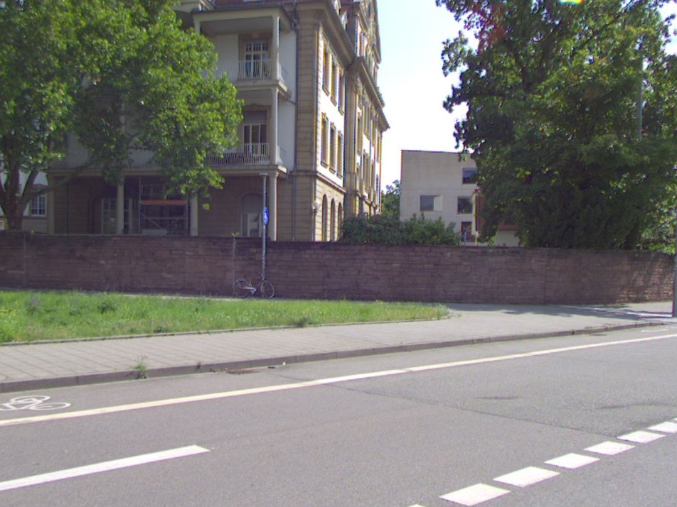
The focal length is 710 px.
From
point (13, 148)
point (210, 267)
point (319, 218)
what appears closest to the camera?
point (13, 148)

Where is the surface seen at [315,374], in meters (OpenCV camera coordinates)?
(-0.35, 1.72, 10.40)

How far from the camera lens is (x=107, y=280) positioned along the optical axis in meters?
28.0

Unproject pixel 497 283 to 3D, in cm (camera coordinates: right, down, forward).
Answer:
(636, 119, 2945)

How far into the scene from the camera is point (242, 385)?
9222 millimetres

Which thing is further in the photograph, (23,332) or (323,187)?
(323,187)

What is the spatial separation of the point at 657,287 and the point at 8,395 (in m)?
32.9

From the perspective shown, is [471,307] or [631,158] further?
[631,158]

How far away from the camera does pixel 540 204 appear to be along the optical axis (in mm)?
31534

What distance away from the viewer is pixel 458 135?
3905 centimetres

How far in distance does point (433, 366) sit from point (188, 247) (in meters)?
17.8

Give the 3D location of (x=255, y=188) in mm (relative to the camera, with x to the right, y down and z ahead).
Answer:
(-4802, -3604, 40440)

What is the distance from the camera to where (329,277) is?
27.7m

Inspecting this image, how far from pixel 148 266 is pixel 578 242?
18.0 m

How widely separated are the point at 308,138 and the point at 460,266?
47.4 feet

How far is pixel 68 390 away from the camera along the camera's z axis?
845 cm

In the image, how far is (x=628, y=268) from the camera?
33134 millimetres

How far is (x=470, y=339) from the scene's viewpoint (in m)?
15.7

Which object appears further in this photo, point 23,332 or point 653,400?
point 23,332

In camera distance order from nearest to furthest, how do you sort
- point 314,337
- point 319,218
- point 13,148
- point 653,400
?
point 653,400 → point 314,337 → point 13,148 → point 319,218

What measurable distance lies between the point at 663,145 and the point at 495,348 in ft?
62.5

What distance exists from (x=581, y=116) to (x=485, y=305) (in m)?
10.8

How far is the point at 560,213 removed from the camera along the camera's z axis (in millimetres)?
30226
